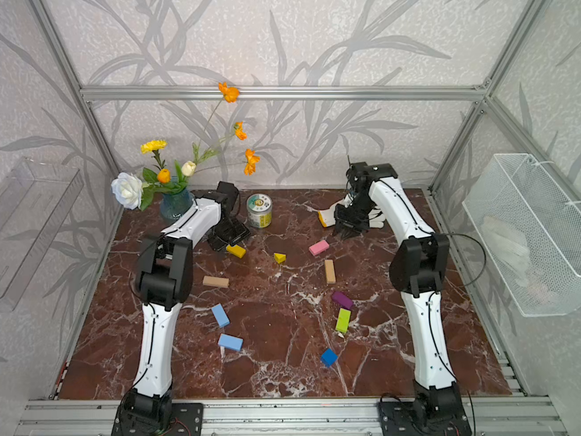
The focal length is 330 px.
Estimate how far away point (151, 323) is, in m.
0.62
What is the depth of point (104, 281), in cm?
99.6
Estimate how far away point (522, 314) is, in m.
0.71
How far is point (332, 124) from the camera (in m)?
1.07
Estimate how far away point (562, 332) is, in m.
0.75
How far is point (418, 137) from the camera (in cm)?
111.5
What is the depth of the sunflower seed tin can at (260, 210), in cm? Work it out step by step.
Physical size ≈ 12.3 cm
Edges: (260, 192), (260, 229)
Apparent size = 229 - 192 = 37 px
Depth = focal length * physical size / apparent size = 330 * 12.3 / 37 = 109.7 cm
